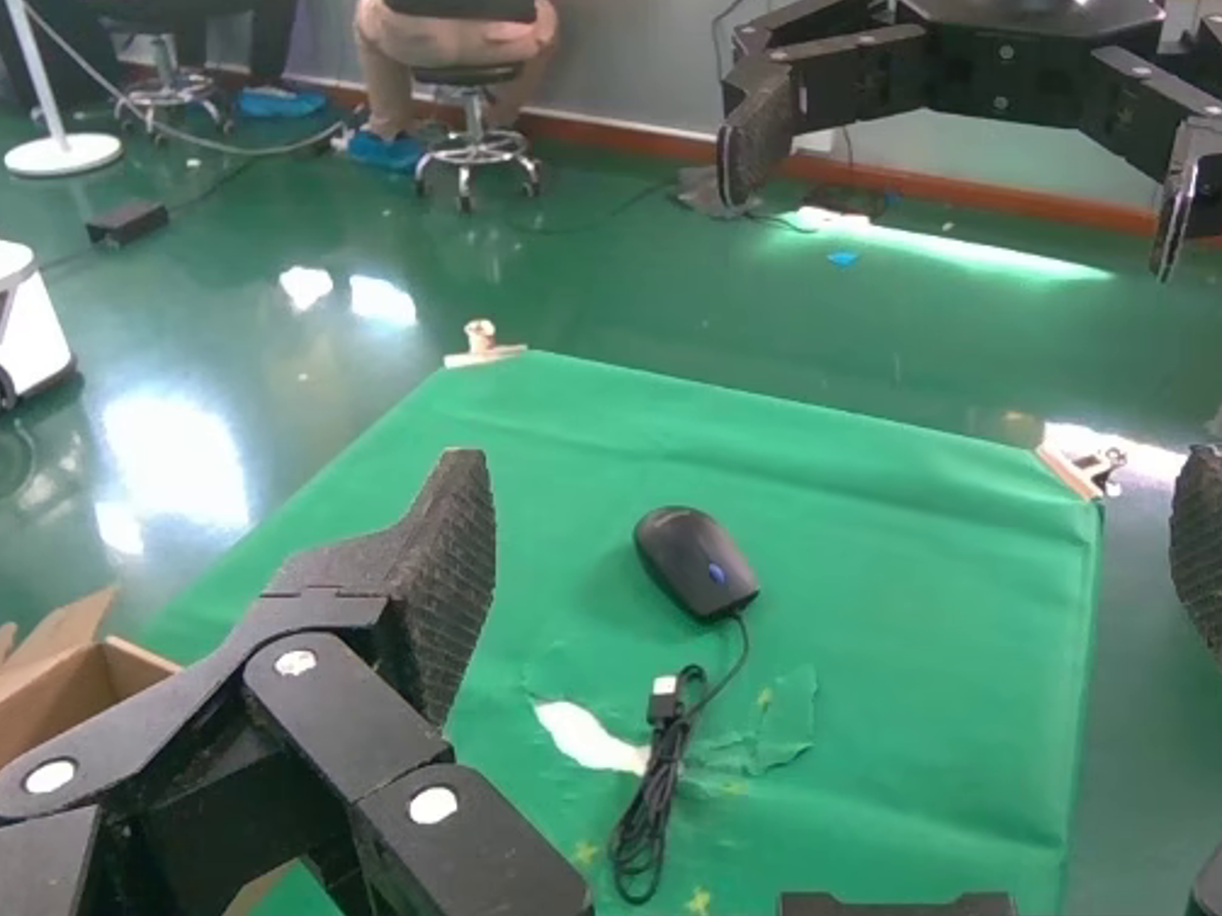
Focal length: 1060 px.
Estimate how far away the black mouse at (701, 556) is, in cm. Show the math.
Real size ~ 6.2 cm
Edges: (659, 585), (730, 537)
Size in the image = sqrt((730 - 659)**2 + (585 - 537)**2) = 86 px
Distance from the camera = focal length * real size / size in the image = 1060 * 6.2 / 86 = 76.4 cm
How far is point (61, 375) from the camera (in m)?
1.375
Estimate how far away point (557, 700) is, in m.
0.658
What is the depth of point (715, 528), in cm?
77.0
